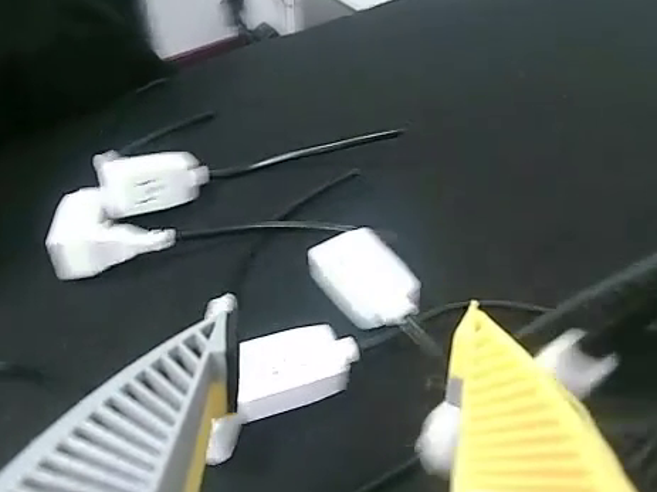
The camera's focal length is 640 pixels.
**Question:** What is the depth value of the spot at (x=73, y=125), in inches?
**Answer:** 16.9 in.

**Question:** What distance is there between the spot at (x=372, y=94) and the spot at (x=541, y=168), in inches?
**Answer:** Around 4.8 in.

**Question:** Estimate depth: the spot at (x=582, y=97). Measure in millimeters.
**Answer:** It's 421 mm away.

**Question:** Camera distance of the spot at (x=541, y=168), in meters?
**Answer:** The camera is 0.379 m from the spot at (x=541, y=168).

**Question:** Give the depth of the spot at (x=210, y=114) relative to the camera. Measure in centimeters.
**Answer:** Its depth is about 42.7 cm.

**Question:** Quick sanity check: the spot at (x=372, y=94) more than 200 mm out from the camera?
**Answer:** yep

